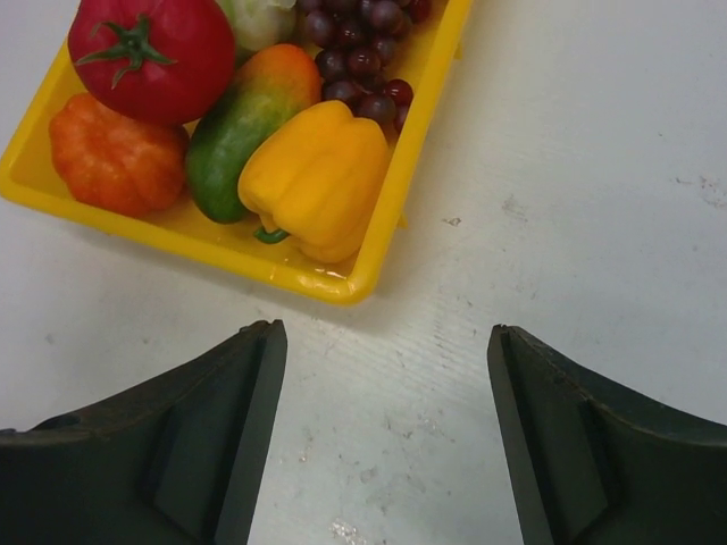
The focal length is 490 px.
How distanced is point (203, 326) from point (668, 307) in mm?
284

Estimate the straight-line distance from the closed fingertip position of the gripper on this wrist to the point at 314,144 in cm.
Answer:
14.9

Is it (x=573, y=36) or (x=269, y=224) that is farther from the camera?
(x=573, y=36)

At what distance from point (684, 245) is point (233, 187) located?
10.57 inches

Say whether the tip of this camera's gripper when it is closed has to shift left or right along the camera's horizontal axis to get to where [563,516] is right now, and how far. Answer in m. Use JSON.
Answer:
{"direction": "right", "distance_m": 0.029}

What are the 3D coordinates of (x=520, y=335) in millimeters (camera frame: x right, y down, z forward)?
(41, 16, 126)

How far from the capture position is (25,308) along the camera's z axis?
1.169 ft

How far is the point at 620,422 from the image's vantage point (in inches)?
2.79

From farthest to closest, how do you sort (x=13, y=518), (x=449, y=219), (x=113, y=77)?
(x=449, y=219) → (x=113, y=77) → (x=13, y=518)

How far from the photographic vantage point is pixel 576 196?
0.298 metres

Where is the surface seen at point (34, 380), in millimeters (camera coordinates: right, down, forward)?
(-219, 72, 340)

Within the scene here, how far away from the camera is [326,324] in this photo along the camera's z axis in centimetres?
31.0

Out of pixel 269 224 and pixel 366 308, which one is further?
pixel 366 308

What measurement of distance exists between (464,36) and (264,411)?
30.8 centimetres

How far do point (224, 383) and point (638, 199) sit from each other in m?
0.281

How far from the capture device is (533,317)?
0.286 m

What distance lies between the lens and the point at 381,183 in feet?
0.907

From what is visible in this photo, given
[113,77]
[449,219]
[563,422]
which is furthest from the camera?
[449,219]

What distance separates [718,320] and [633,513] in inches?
10.34

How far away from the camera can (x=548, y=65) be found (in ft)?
1.063

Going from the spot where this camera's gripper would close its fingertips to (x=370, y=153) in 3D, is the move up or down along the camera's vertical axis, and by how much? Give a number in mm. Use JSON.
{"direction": "up", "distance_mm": 82}

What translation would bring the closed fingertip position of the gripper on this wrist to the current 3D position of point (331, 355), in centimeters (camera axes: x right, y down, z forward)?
(-2.6, 3.3, 15.5)

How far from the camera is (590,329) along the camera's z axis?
0.277 m

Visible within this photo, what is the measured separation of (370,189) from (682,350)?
19.6 cm

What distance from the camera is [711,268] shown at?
0.271 m

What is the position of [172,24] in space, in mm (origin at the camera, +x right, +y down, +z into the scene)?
(-95, -123, 249)

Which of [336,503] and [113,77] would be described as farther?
[336,503]
